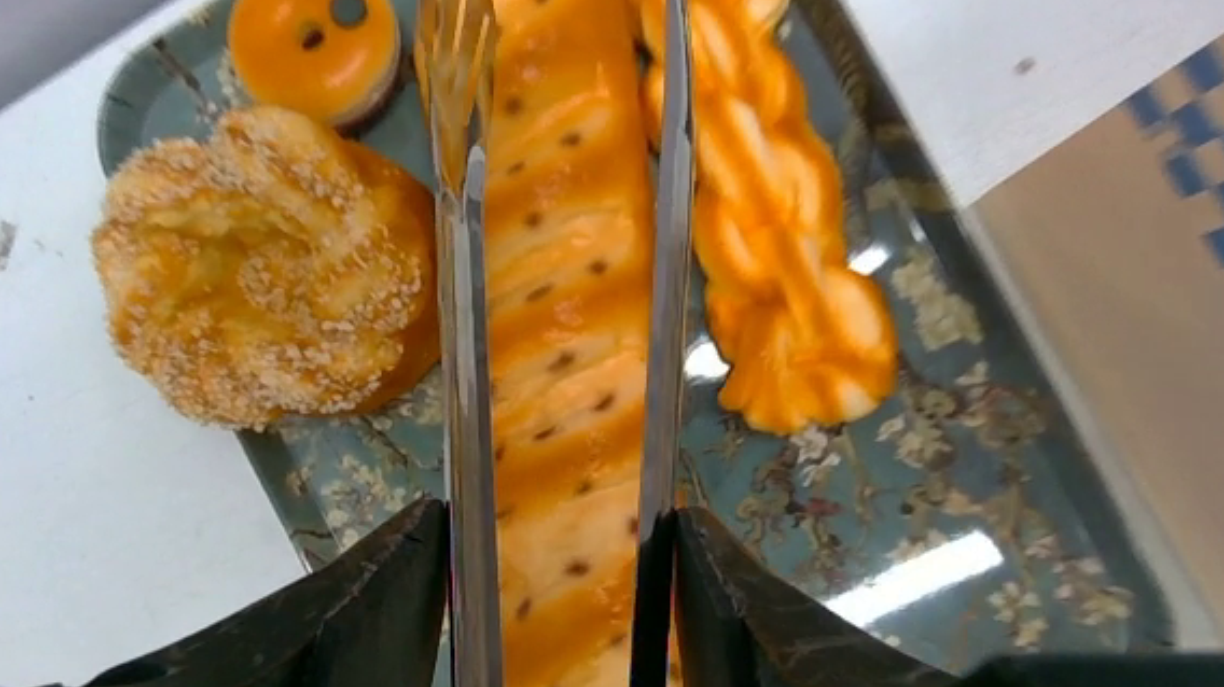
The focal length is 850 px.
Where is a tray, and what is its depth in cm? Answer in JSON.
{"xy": [953, 520], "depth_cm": 34.9}
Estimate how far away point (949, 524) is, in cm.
34.9
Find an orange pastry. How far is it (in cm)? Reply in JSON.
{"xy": [311, 24], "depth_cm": 34.1}
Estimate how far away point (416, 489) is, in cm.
37.5
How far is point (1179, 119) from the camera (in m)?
0.229
